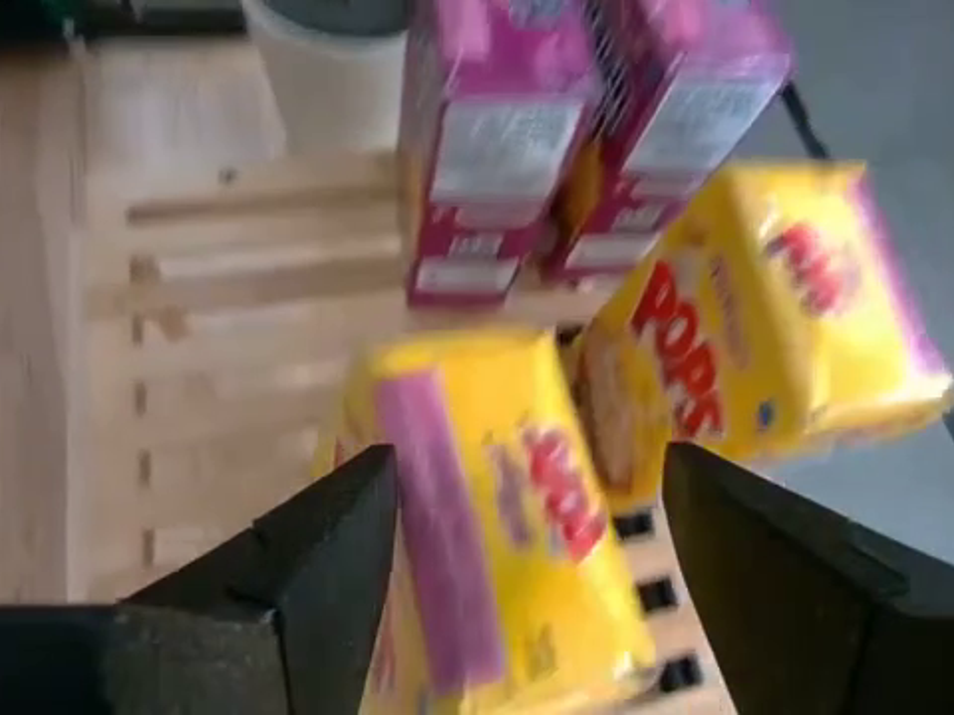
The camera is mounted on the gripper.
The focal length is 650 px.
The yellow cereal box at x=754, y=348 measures 72 millimetres across.
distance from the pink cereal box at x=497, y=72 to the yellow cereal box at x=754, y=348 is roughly 93 millimetres
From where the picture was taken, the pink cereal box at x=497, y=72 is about 160 millimetres away.
